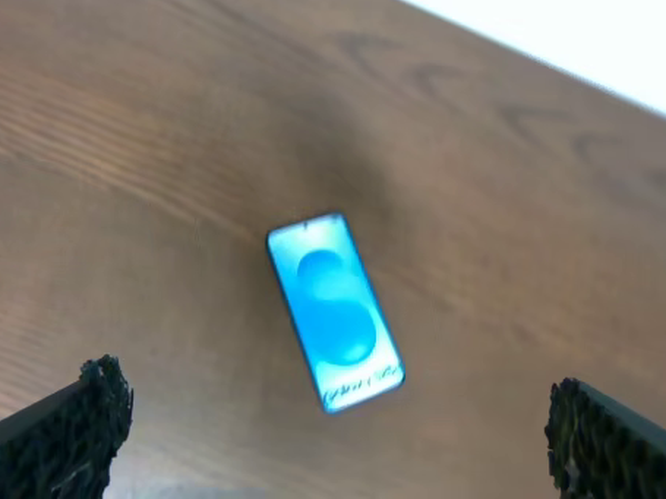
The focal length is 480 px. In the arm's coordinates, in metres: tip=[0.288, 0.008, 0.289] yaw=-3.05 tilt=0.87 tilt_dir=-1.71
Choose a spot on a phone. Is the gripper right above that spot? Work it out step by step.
Phone: at (346, 340)
Going straight down, the gripper lands at: (232, 420)
Gap right in the picture ≈ 0.086 m
Gap up in the picture ≈ 0.063 m
Picture right, in the arm's axes = (cos(yaw), sin(yaw)) = (cos(-3.05), sin(-3.05)) = (-0.996, -0.091)
Picture up, in the arm's axes = (-sin(yaw), cos(yaw)) = (0.091, -0.996)
Move = gap right * picture right + gap up * picture up = 0.086 * (-0.996, -0.091) + 0.063 * (0.091, -0.996) = (-0.080, -0.071) m
Target = tip + move = (0.288, 0.008) + (-0.080, -0.071) = (0.208, -0.063) m
Distance to move = sqrt((-0.080)^2 + (-0.071)^2) = 0.107 m
Lined up (within 0.02 m)? 0.107 >= 0.02, so no
